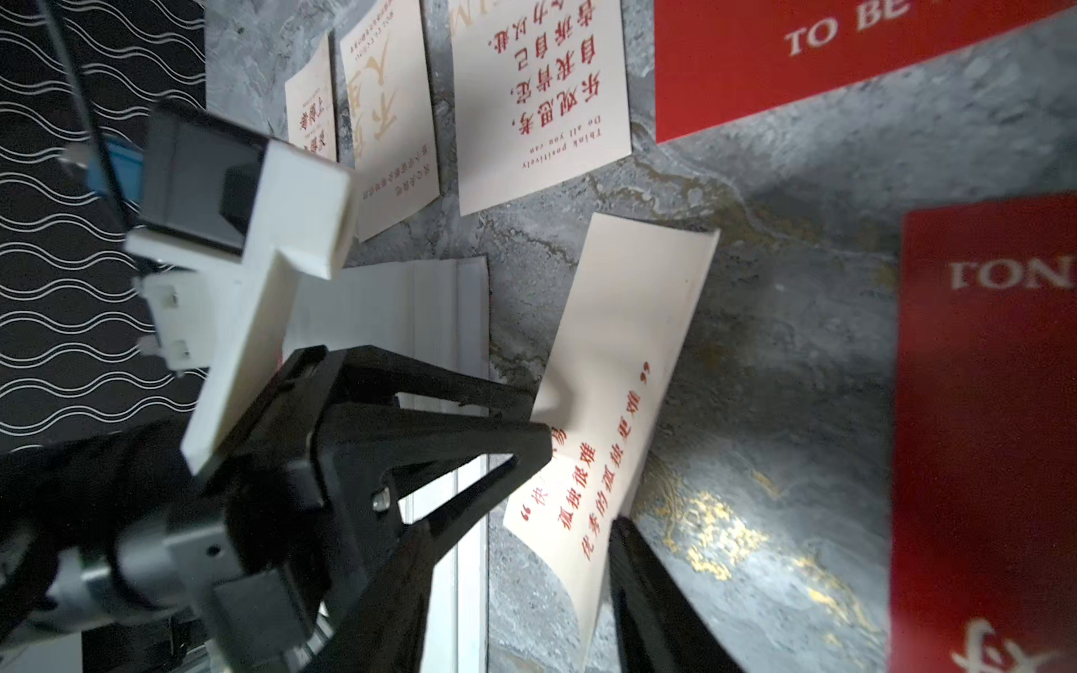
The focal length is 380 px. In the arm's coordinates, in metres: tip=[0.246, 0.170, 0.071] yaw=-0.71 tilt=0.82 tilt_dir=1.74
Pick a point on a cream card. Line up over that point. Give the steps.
Cream card: at (536, 54)
Spot straight below the gripper: (631, 474)
Gap right in the picture: about -0.041 m
Gap up in the picture: about 0.168 m
Picture right, in the arm's axes = (cos(yaw), sin(yaw)) = (cos(-0.71), sin(-0.71)) = (0.758, -0.652)
Picture up, in the arm's axes = (-sin(yaw), cos(yaw)) = (0.652, 0.758)
Move = gap right * picture right + gap up * picture up = -0.041 * (0.758, -0.652) + 0.168 * (0.652, 0.758) = (0.078, 0.154) m
Target = tip + move = (0.246, 0.170) + (0.078, 0.154) = (0.324, 0.324) m
Length of the move = sqrt(0.078^2 + 0.154^2) = 0.173 m
Lined up already (within 0.02 m)? 0.173 >= 0.02, so no
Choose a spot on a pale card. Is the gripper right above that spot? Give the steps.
Pale card: at (641, 272)
Spot straight below the gripper: (631, 474)
Gap right in the picture: about 0.005 m
Gap up in the picture: about 0.072 m
Picture right, in the arm's axes = (cos(yaw), sin(yaw)) = (cos(-0.71), sin(-0.71)) = (0.758, -0.652)
Picture up, in the arm's axes = (-sin(yaw), cos(yaw)) = (0.652, 0.758)
Move = gap right * picture right + gap up * picture up = 0.005 * (0.758, -0.652) + 0.072 * (0.652, 0.758) = (0.051, 0.051) m
Target = tip + move = (0.246, 0.170) + (0.051, 0.051) = (0.297, 0.221) m
Length of the move = sqrt(0.051^2 + 0.051^2) = 0.072 m
Lined up (within 0.02 m)? 0.072 >= 0.02, so no
